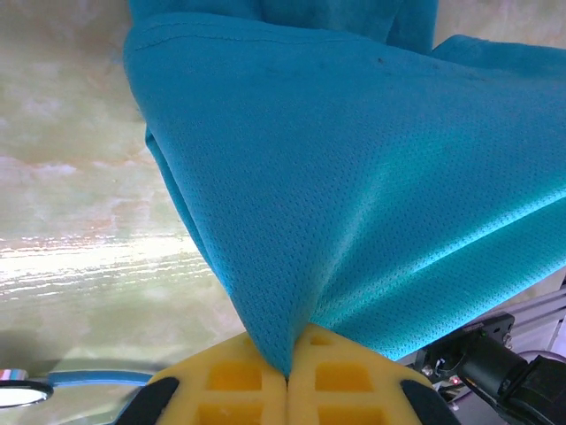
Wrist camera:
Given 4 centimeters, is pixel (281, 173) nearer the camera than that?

no

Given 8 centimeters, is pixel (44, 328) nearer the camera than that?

no

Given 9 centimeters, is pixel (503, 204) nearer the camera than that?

no

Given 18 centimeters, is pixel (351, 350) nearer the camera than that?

yes

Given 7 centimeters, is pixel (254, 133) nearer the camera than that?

no

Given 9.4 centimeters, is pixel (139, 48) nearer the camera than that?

no

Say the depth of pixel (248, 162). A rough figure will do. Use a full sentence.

The range from the camera to pixel (248, 162) is 10 centimeters.

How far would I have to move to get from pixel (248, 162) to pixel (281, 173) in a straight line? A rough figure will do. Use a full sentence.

The vector from pixel (248, 162) to pixel (281, 173) has a length of 1 centimeter.

